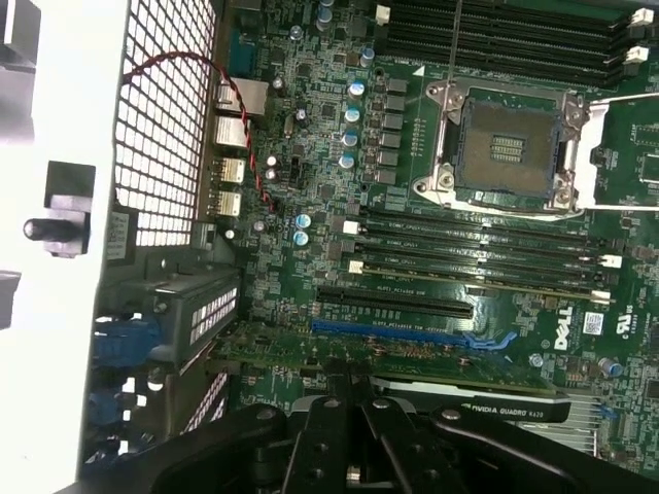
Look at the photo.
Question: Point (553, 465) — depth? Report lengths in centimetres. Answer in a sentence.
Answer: Along the camera's viewing axis, point (553, 465) is 8.0 centimetres out.

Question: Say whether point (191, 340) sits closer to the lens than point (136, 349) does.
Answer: No.

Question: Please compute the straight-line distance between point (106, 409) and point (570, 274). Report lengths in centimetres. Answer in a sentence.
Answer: The actual distance between point (106, 409) and point (570, 274) is close to 24.0 centimetres.

